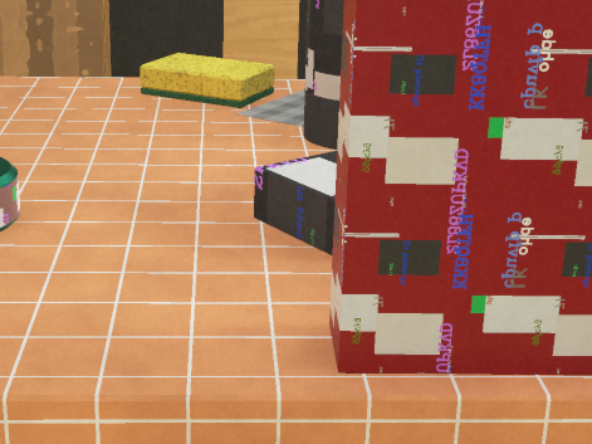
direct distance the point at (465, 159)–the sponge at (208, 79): 53.5 cm
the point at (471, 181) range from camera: 48.3 cm
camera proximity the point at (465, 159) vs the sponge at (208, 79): the point at (465, 159)
